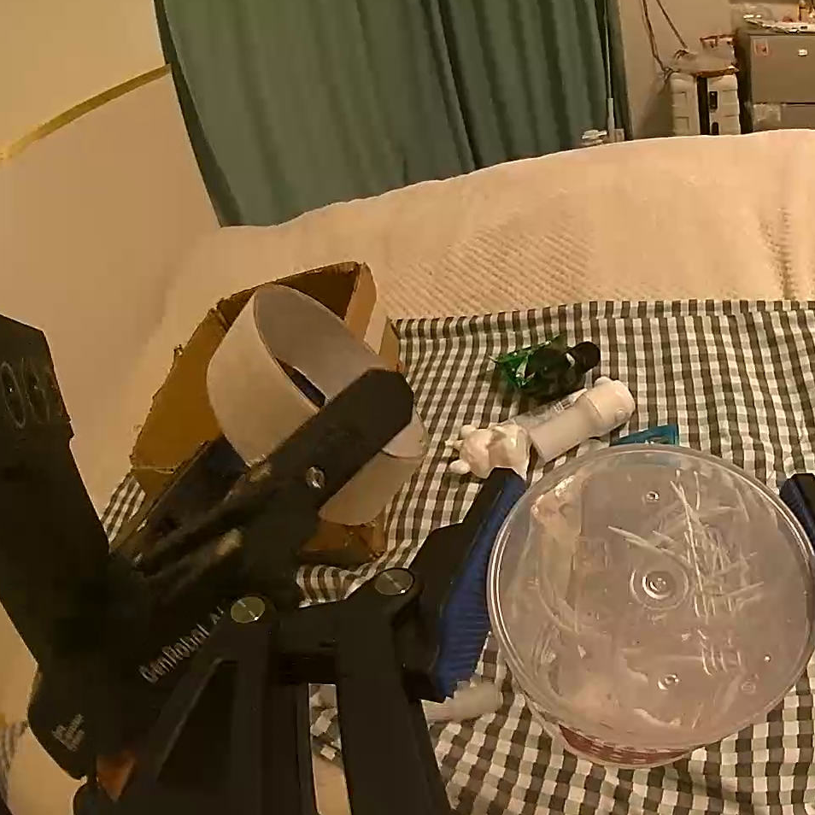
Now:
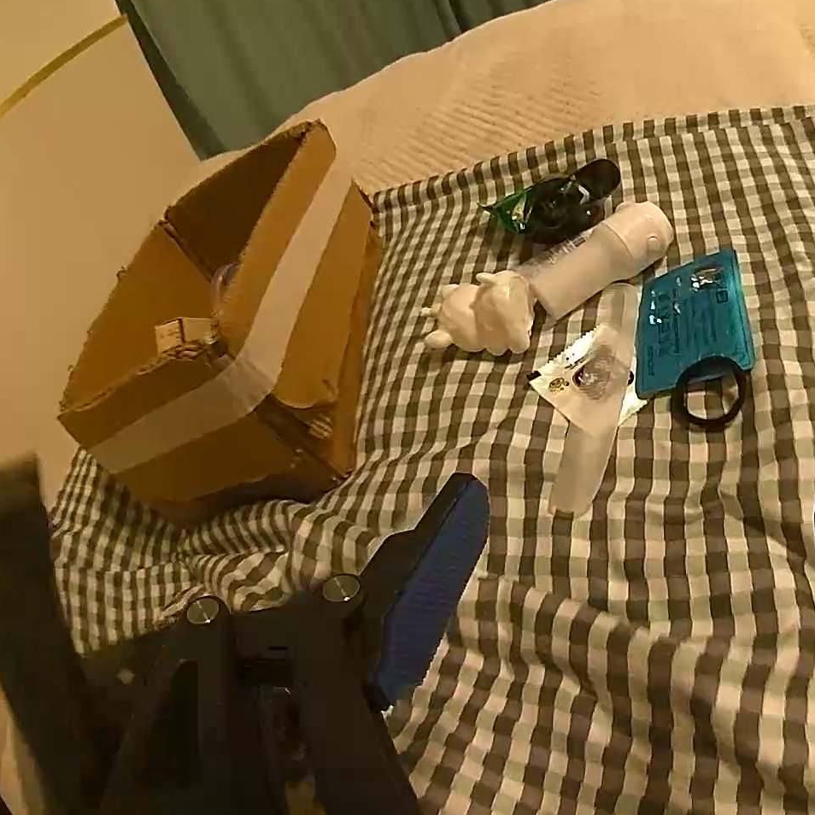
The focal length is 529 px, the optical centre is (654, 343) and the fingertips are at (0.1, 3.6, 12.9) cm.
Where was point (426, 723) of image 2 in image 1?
[452, 755]
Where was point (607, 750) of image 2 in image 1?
[589, 779]
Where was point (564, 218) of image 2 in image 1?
[555, 382]
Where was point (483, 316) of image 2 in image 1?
[495, 457]
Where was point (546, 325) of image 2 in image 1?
[537, 465]
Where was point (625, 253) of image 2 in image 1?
[599, 419]
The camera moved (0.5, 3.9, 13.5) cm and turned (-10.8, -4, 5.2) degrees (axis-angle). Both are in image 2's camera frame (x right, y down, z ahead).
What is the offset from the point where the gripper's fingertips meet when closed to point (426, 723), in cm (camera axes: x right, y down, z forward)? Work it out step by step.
In image 1: (452, 755)
Lens distortion: too large to triangulate
Estimated depth ≈ 17.7 cm
Right of the camera ≈ -10.4 cm
Down from the camera ≈ 17.3 cm
From the fingertips = (right, down, depth) - fingertips = (-10.4, 17.3, 17.7) - (0.1, 3.6, 12.9) = (-10.5, 13.7, 4.8) cm
Between the fingers? no
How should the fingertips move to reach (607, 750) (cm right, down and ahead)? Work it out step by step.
In image 1: (589, 779)
Lens distortion: too large to triangulate
Estimated depth ≈ 16.2 cm
Right of the camera ≈ -1.8 cm
Down from the camera ≈ 16.1 cm
From the fingertips = (right, down, depth) - fingertips = (-1.8, 16.1, 16.2) - (0.1, 3.6, 12.9) = (-1.9, 12.5, 3.3) cm
Between the fingers? no
